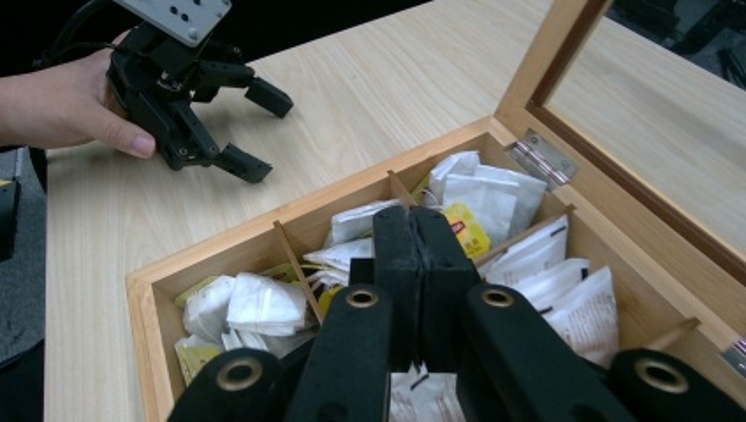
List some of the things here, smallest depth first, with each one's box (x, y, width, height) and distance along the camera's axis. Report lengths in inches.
1. white tea bag: [387, 366, 79, 56], 6.2 in
2. wooden compartment box: [127, 0, 619, 420], 6.7 in
3. white tea bag: [545, 267, 74, 100], 7.3 in
4. white tea bag: [514, 258, 75, 55], 7.5 in
5. white tea bag: [227, 273, 79, 63], 7.6 in
6. white tea bag: [480, 215, 88, 72], 7.7 in
7. white tea bag: [236, 331, 31, 19], 7.9 in
8. white tea bag: [183, 276, 53, 69], 7.9 in
9. white tea bag: [222, 327, 23, 25], 8.0 in
10. white tea bag: [306, 267, 42, 23], 8.2 in
11. yellow tea bag: [442, 202, 49, 56], 8.2 in
12. white tea bag: [303, 237, 70, 36], 8.2 in
13. white tea bag: [442, 174, 77, 70], 8.3 in
14. white tea bag: [473, 165, 74, 74], 8.3 in
15. white tea bag: [324, 199, 77, 49], 8.4 in
16. white tea bag: [424, 151, 56, 56], 8.8 in
17. yellow tea bag: [260, 262, 39, 21], 9.1 in

